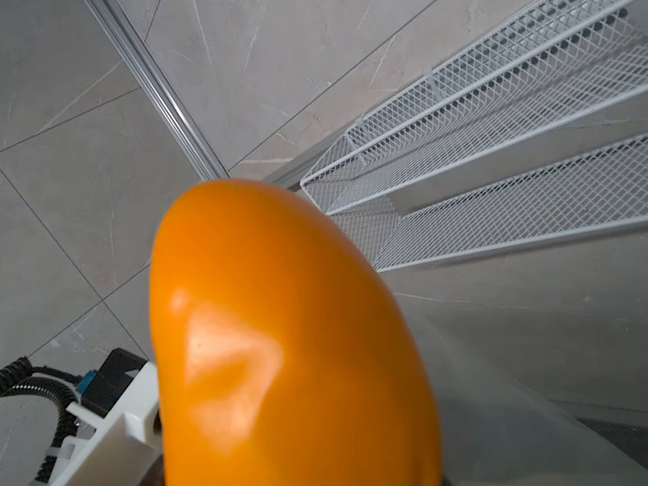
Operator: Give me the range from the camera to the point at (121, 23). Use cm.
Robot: About 65 centimeters.
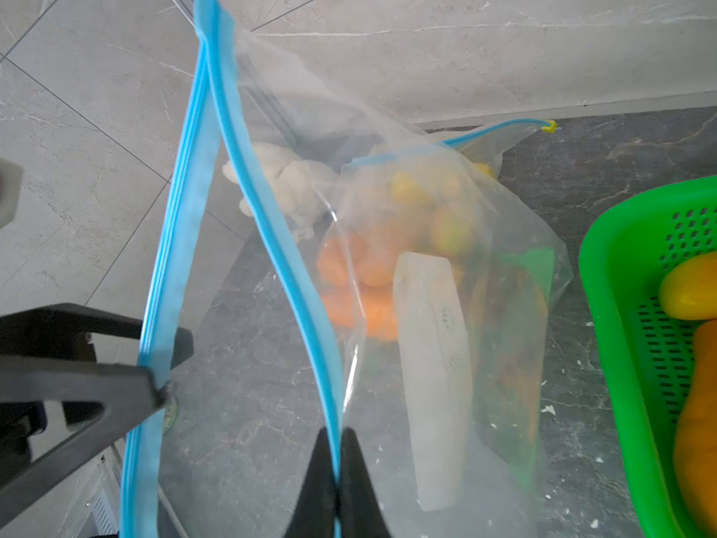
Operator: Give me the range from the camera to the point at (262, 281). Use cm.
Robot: About 58 centimeters.
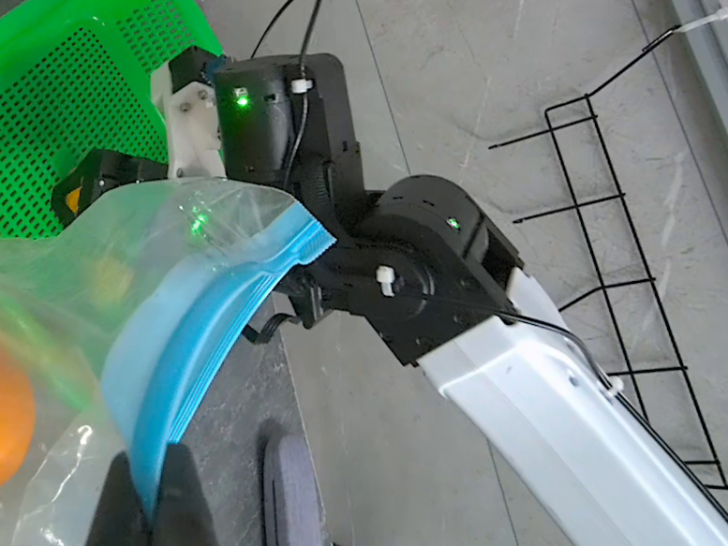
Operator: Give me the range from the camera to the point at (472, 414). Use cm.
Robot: About 35 centimeters.
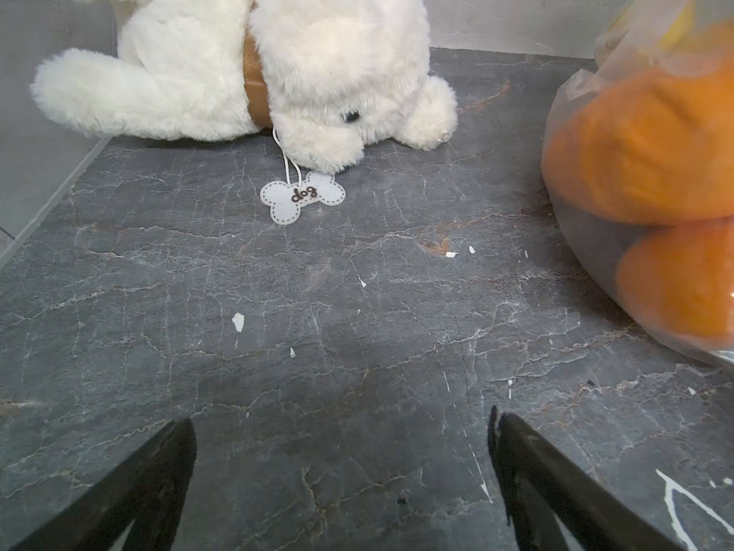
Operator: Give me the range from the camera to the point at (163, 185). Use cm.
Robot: About 21 centimeters.
